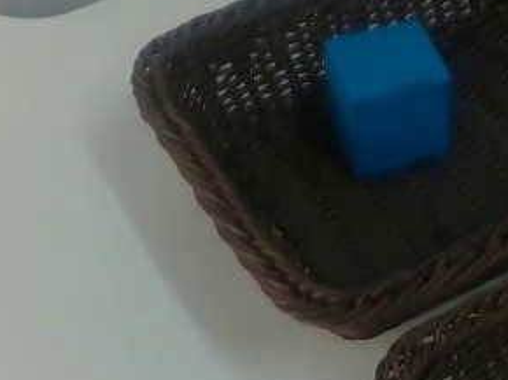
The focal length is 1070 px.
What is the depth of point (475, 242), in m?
0.451
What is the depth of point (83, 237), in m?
0.545
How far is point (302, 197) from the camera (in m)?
0.537
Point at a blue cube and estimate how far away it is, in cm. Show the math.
Position in the image: (389, 77)
Opposite edges: (378, 29), (405, 165)
Apparent size = sqrt((405 - 378)^2 + (165 - 29)^2) = 139 px
Real size ≈ 6.7 cm
Depth = focal length * real size / apparent size = 1070 * 6.7 / 139 = 51.6 cm
